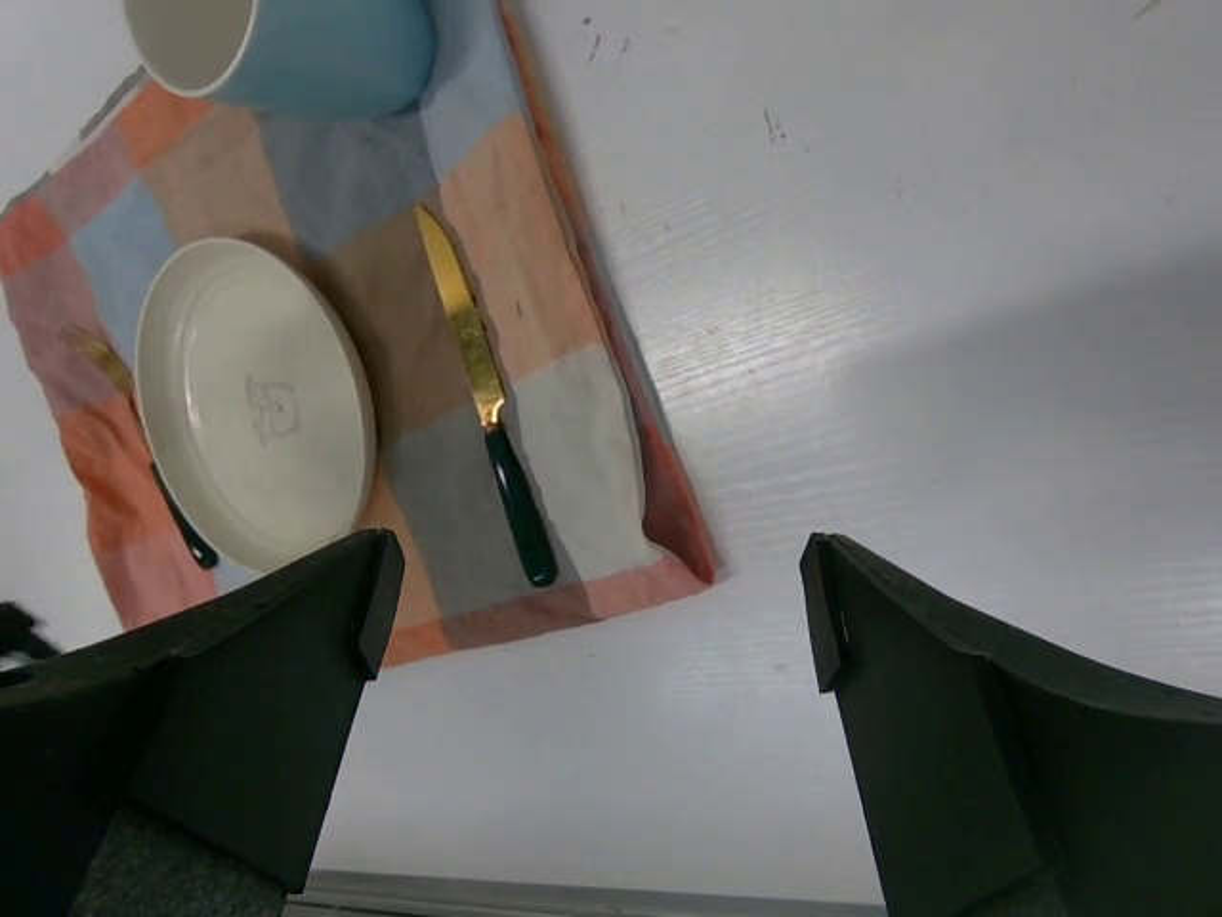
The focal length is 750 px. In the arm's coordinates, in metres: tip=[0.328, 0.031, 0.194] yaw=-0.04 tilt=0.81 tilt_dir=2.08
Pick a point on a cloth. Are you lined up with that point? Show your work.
Cloth: at (172, 170)
Where the gripper would land if lowered straight down: (829, 420)
Gap right in the image ≈ -0.386 m
Gap up in the image ≈ 0.121 m
Image right, in the arm's axes = (cos(yaw), sin(yaw)) = (cos(-0.04), sin(-0.04)) = (0.999, -0.040)
Image up, in the arm's axes = (-sin(yaw), cos(yaw)) = (0.040, 0.999)
Move = gap right × image right + gap up × image up = -0.386 × (0.999, -0.040) + 0.121 × (0.040, 0.999) = (-0.381, 0.136) m
Target = tip + move = (0.328, 0.031) + (-0.381, 0.136) = (-0.053, 0.167) m
Distance to move = √((-0.381)² + 0.136²) = 0.405 m
Lined up (within 0.02 m)? 0.405 ≥ 0.02, so no
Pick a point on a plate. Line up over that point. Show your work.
Plate: at (252, 390)
Where the gripper would land if lowered straight down: (829, 420)
Gap right in the image ≈ -0.342 m
Gap up in the image ≈ -0.008 m, ignoring height (the point only appears above the landing spot because of the viewpoint)
Image right, in the arm's axes = (cos(yaw), sin(yaw)) = (cos(-0.04), sin(-0.04)) = (0.999, -0.040)
Image up, in the arm's axes = (-sin(yaw), cos(yaw)) = (0.040, 0.999)
Move = gap right × image right + gap up × image up = -0.342 × (0.999, -0.040) + (-0.008) × (0.040, 0.999) = (-0.342, 0.006) m
Target = tip + move = (0.328, 0.031) + (-0.342, 0.006) = (-0.014, 0.037) m
Distance to move = √((-0.342)² + 0.006²) = 0.342 m
Lined up to begin with (within 0.02 m)? 0.342 ≥ 0.02, so no
